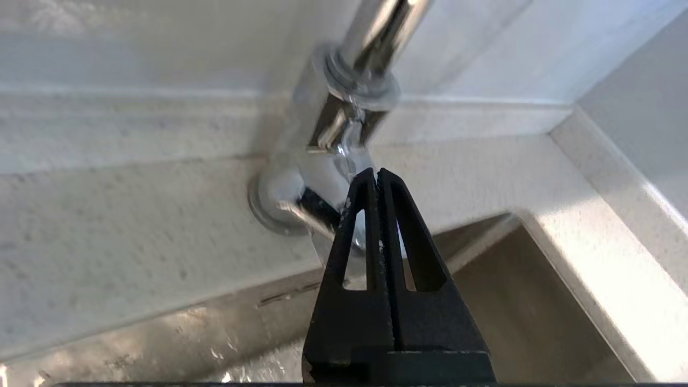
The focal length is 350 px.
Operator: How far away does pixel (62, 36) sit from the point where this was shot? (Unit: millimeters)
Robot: 160 mm.
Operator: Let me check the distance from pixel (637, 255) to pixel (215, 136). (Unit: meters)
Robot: Around 0.496 m.
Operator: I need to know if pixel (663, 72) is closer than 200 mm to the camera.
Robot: No
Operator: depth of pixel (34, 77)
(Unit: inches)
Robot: Pixel (34, 77) sits about 6.7 in away.
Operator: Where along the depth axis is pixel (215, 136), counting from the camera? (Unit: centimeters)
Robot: Looks like 23.1 cm.
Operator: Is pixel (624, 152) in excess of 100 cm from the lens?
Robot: No
